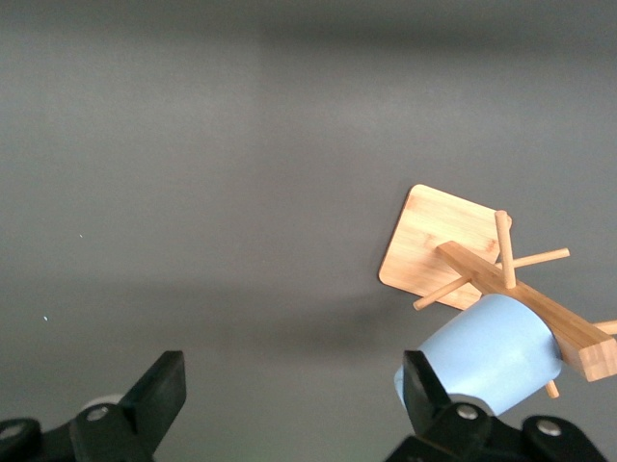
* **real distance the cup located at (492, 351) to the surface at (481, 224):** 33.9 cm
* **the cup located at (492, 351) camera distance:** 26.3 cm
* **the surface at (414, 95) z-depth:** 54.5 cm
